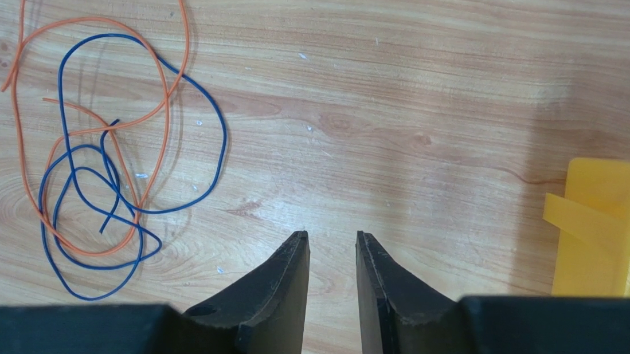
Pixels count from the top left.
With the gripper as reference, the yellow bin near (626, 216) sits to the right.
